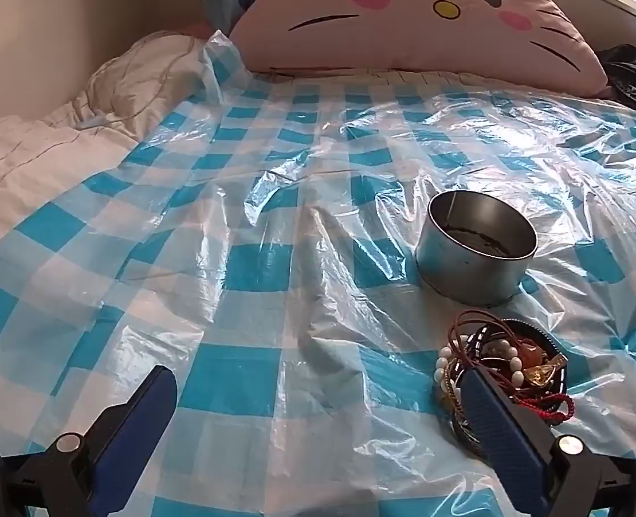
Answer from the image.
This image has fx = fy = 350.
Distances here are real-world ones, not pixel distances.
direct distance point <132, 35>–point <167, 65>: 42 cm
point <167, 65> depth (from camera): 63 cm
3D distance between point <121, 454> and point <264, 124>: 60 cm
depth of point <192, 72>: 61 cm
point <179, 43> distance from lens: 70 cm
far object point <132, 35> vs point <121, 454>: Point <132, 35>
depth of point <70, 44>: 58 cm
camera-to-point <264, 124> distance: 59 cm
